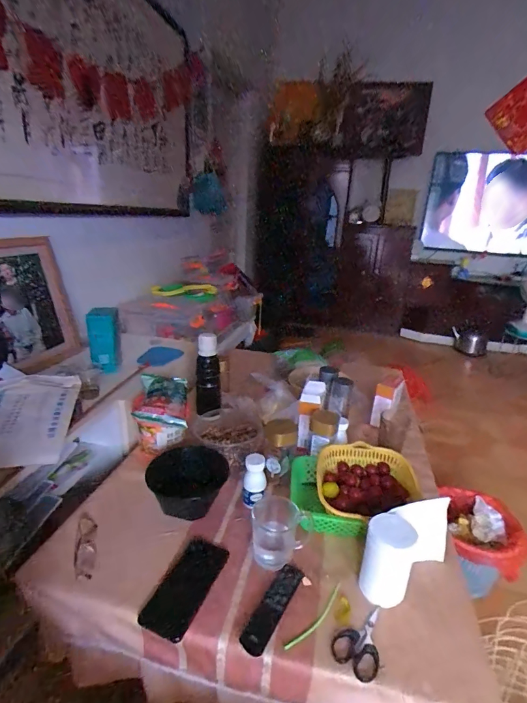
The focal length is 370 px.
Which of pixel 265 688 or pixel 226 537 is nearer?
pixel 265 688

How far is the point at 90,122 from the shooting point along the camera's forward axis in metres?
1.079

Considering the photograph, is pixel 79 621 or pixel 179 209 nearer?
pixel 79 621

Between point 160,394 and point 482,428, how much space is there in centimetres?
180.4

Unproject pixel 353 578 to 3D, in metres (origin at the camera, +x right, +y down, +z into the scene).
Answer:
(0.152, 0.384, 0.625)

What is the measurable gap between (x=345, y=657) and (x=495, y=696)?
197 mm

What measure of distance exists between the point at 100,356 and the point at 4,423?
1.083 feet

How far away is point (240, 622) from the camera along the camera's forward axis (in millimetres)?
547

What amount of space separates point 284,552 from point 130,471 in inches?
15.60

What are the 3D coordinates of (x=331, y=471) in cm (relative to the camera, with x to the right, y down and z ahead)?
(15.0, 26.7, 81.9)

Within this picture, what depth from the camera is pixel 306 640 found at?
532 mm

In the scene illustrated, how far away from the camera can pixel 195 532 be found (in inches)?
27.53

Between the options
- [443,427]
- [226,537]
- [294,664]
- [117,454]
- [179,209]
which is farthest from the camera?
[443,427]

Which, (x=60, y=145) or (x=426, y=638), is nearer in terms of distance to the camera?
(x=426, y=638)

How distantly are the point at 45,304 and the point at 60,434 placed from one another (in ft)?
1.820

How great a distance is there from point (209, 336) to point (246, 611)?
0.630 m

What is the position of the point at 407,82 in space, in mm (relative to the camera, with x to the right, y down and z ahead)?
(895, -1675, 2296)

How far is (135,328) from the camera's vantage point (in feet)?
4.571

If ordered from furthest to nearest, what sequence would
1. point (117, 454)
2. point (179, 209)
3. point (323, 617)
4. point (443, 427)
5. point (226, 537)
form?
point (443, 427)
point (179, 209)
point (117, 454)
point (226, 537)
point (323, 617)

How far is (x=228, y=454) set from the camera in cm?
85.3

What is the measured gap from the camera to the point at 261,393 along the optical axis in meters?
1.103

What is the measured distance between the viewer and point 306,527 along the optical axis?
0.693m

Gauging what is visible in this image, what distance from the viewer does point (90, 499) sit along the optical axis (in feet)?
2.489
